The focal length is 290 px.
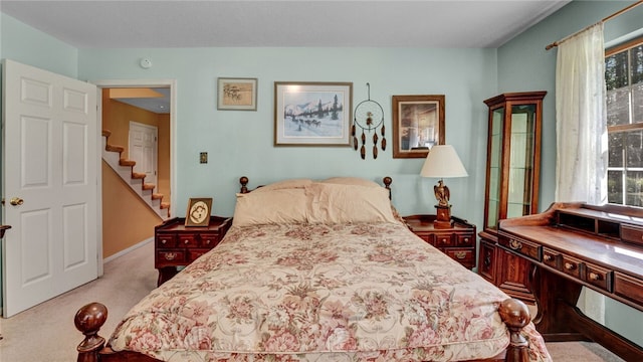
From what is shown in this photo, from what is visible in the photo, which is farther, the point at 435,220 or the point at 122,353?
the point at 435,220

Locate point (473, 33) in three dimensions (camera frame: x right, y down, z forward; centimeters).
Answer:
(149, -145, 283)

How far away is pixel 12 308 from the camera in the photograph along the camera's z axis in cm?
239

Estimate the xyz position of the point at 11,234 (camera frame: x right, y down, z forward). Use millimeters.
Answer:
(-2574, 446, 2395)

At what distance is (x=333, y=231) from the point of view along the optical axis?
7.09 feet

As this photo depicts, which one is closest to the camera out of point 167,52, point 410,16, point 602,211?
point 602,211

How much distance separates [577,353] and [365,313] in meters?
1.85

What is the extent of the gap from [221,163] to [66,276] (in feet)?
5.99

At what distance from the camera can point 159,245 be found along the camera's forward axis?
103 inches

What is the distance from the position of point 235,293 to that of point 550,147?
2.86 meters

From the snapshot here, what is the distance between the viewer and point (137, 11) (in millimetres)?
2428

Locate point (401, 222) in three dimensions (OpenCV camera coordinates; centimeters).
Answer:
(71, 37, 258)

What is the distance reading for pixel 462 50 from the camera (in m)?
3.16

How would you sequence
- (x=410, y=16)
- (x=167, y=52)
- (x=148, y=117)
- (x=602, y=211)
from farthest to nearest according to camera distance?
(x=148, y=117) > (x=167, y=52) > (x=410, y=16) > (x=602, y=211)

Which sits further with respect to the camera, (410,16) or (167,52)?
(167,52)

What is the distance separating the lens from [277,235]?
6.78 ft

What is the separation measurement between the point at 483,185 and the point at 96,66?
4.43 meters

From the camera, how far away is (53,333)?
215cm

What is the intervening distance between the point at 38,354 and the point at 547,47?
4.35 metres

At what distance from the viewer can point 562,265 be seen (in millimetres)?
1566

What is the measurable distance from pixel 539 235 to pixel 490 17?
1.92m

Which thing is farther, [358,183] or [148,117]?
[148,117]

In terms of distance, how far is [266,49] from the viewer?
312 centimetres
